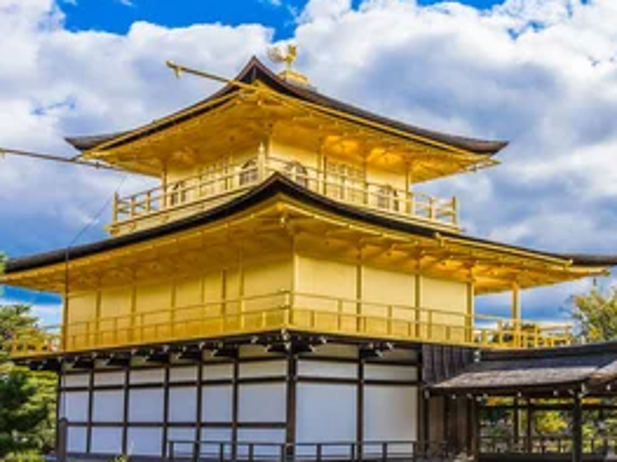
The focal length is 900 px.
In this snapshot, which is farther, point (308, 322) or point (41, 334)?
point (41, 334)

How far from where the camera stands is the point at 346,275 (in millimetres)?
19469

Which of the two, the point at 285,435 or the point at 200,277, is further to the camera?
the point at 200,277

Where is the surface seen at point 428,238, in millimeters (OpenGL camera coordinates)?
(2521, -152, -18859)

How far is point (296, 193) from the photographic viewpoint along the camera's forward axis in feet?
55.1

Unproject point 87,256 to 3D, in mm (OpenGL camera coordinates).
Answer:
(-5168, -652, -22432)

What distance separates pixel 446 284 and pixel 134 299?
784cm

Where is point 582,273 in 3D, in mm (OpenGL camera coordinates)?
(6975, -1065, -22313)

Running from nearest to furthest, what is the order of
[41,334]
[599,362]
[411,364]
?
[599,362] → [411,364] → [41,334]

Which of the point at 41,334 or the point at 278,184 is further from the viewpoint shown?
the point at 41,334

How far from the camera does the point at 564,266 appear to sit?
21.4 metres

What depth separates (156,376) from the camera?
71.5 ft

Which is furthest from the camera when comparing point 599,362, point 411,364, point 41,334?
point 41,334

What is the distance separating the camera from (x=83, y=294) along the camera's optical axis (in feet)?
82.5

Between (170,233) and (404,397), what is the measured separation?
613 cm

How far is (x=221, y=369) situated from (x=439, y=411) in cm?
487

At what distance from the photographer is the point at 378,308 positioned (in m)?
19.6

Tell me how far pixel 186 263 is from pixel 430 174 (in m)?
7.25

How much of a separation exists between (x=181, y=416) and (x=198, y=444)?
1959 mm

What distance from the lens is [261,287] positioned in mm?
19415

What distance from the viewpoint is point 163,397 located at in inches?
842

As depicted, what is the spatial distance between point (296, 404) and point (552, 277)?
814 centimetres

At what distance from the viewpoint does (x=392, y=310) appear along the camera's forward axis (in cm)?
1967
